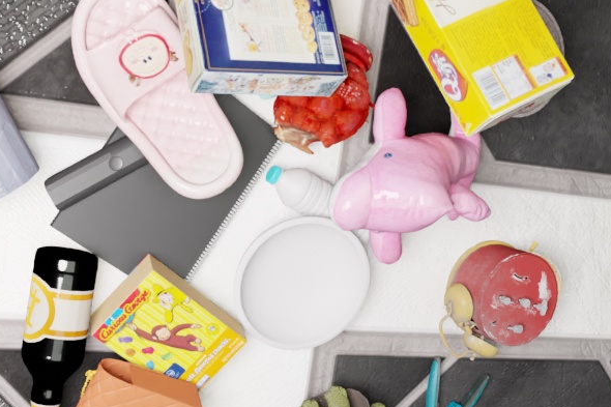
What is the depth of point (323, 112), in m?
0.908
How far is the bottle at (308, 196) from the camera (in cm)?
100.1
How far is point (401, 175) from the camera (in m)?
0.904
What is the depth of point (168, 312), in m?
0.929
